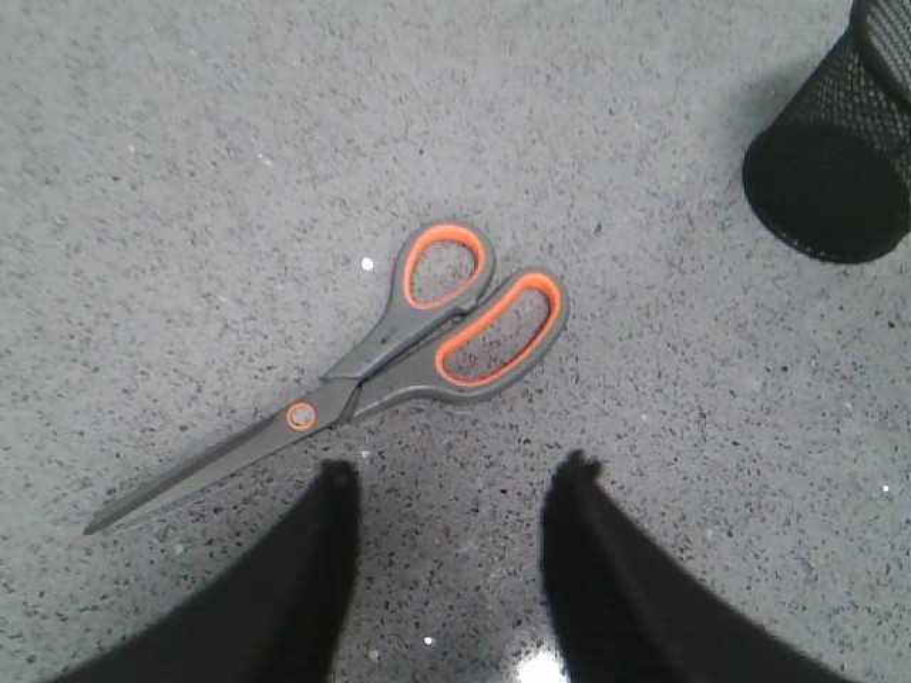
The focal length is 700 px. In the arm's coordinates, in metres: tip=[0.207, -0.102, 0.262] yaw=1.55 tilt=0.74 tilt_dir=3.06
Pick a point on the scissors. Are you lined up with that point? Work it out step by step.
Scissors: at (396, 366)
Where the gripper would land if lowered vertically: (413, 557)
Gap right in the image ~ -0.011 m
Gap up in the image ~ 0.070 m
Image right, in the arm's axes = (cos(yaw), sin(yaw)) = (cos(1.55), sin(1.55)) = (0.021, 1.000)
Image up, in the arm's axes = (-sin(yaw), cos(yaw)) = (-1.000, 0.021)
Move = gap right * image right + gap up * image up = -0.011 * (0.021, 1.000) + 0.070 * (-1.000, 0.021) = (-0.070, -0.010) m
Goal = tip + move = (0.207, -0.102) + (-0.070, -0.010) = (0.137, -0.112) m
Length of the move = sqrt((-0.070)**2 + (-0.010)**2) = 0.071 m
Lined up (within 0.02 m)? 0.071 >= 0.02, so no
